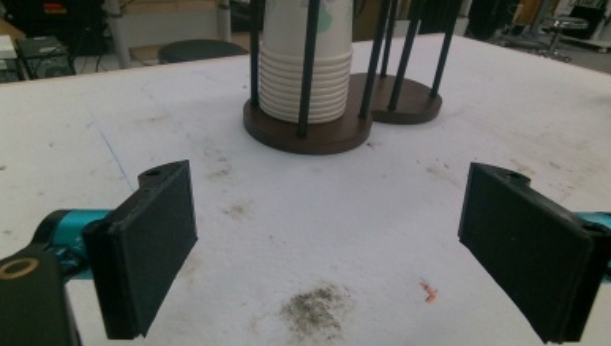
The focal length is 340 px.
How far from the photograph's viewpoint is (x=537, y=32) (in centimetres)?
357.5

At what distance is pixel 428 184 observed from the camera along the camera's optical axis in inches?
9.15

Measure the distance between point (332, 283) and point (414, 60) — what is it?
0.422 meters

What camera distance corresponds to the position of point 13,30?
6.193ft

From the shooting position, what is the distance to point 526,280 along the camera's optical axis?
78mm

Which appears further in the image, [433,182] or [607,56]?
[607,56]

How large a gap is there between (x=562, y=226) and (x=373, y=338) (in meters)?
0.089

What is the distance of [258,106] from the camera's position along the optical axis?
0.283 metres

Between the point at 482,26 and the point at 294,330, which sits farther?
the point at 482,26

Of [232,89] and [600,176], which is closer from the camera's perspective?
[600,176]

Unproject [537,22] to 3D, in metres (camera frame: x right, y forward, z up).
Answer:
(2.379, 3.568, 1.540)

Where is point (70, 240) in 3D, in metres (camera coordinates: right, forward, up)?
(-0.050, 0.071, -0.015)

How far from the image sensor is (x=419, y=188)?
0.226 m

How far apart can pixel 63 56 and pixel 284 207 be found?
4.951 ft

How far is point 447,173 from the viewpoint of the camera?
0.246m

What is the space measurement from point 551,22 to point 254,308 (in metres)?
4.233

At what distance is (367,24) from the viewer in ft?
8.557

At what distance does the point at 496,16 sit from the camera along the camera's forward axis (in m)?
3.512

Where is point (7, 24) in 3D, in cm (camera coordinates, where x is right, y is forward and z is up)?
(-169.4, 189.8, 84.2)

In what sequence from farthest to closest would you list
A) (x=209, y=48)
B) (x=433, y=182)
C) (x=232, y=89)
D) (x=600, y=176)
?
(x=209, y=48), (x=232, y=89), (x=600, y=176), (x=433, y=182)

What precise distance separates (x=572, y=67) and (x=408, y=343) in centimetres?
62.0

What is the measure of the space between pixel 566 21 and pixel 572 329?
3.518 meters

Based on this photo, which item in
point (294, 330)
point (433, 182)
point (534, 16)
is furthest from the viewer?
point (534, 16)
